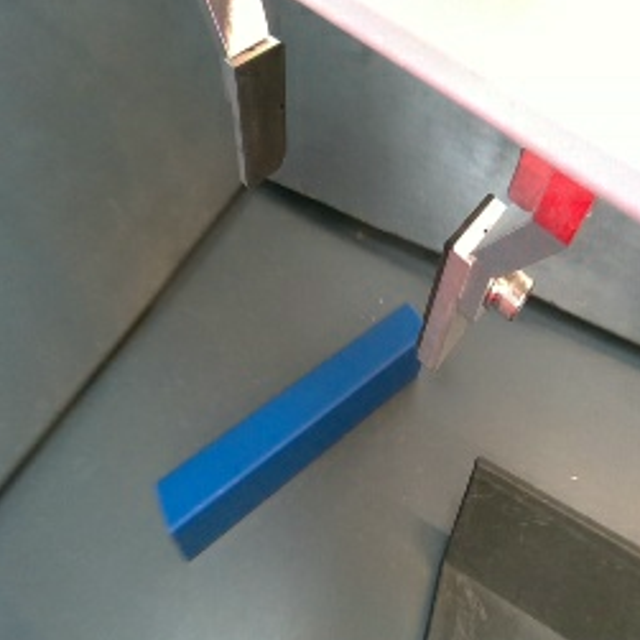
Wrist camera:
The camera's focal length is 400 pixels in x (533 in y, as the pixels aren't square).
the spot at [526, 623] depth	0.174 metres
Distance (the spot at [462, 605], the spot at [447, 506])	0.037 metres
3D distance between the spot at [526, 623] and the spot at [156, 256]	0.256 metres
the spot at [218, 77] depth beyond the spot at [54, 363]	0.093 metres
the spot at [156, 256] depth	0.264 metres
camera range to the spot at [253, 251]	0.293 metres
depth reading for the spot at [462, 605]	0.177 metres
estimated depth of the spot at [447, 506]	0.206 metres
